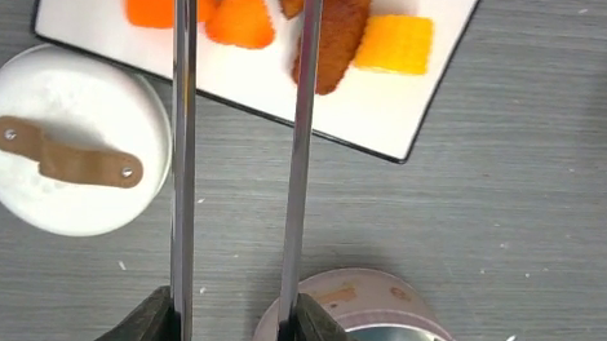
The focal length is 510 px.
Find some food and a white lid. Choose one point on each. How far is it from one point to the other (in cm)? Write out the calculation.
Food: at (346, 0), depth ≈ 25.2 cm
White lid: at (91, 103), depth ≈ 26.6 cm
Offset in the image plane ≈ 14.0 cm
Depth offset = 26.6 - 25.2 = 1.4 cm
Total distance = √(offset in the image plane² + depth offset²) = √(14.0² + 1.4²) = 14.1 cm
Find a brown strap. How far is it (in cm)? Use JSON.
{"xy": [62, 162], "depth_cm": 26.1}
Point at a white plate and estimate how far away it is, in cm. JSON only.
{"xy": [375, 110], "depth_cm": 28.1}
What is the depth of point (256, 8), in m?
0.251
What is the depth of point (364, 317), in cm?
29.5
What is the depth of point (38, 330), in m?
0.354
